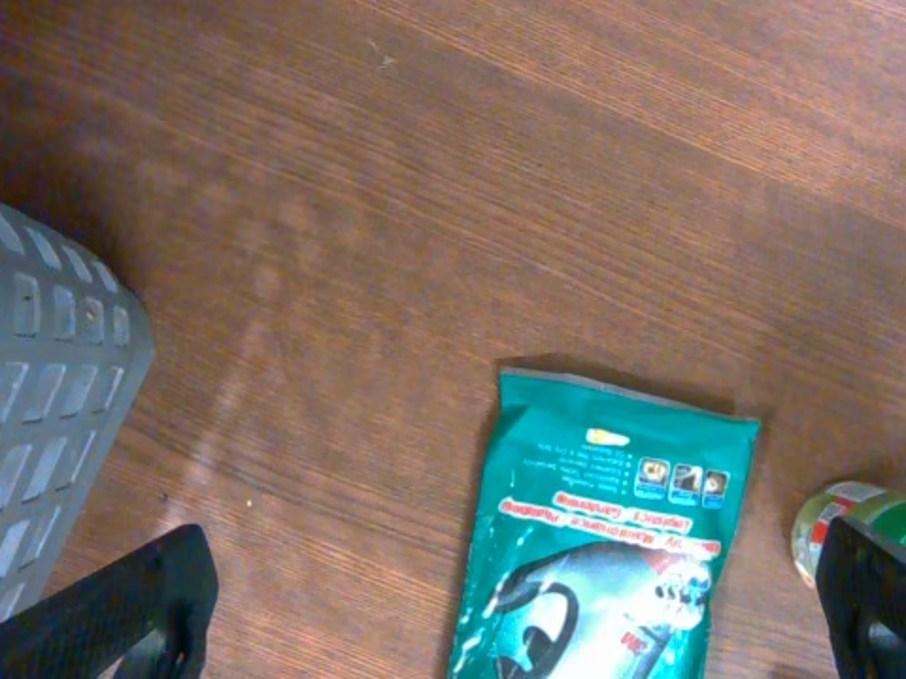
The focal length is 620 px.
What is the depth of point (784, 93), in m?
0.361
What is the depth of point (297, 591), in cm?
32.2
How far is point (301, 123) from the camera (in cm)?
34.5
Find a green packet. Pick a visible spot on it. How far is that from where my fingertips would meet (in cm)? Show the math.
Where the fingertips would meet: at (515, 557), depth: about 9.5 cm
Green packet: at (618, 464), depth: about 31.2 cm
Forward = object depth - fingertip depth = 31.2 - 9.5 = 21.7 cm
Right of the fingertips: about 5.0 cm
Down from the fingertips: about 3.0 cm
Distance = sqrt(forward^2 + right^2 + down^2) = sqrt(21.7^2 + 5.0^2 + 3.0^2) = 22.5 cm
